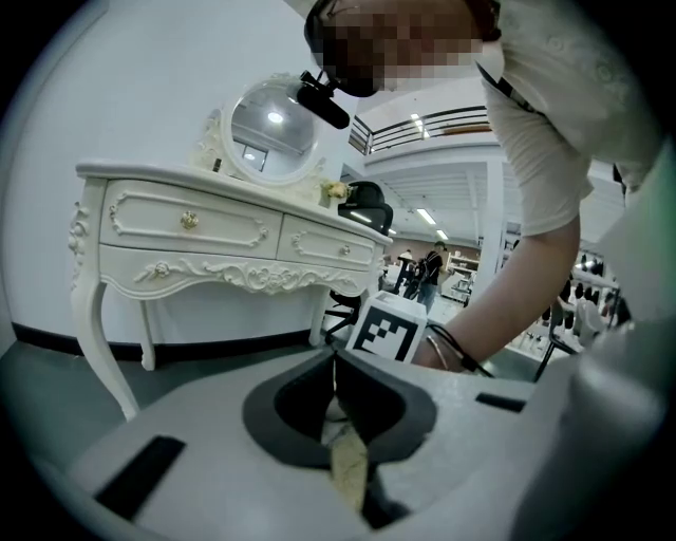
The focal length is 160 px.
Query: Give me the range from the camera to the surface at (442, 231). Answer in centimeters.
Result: 503.2 cm
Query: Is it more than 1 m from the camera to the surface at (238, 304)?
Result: no
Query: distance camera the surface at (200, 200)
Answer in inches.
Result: 9.1 in
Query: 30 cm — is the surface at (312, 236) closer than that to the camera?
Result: no
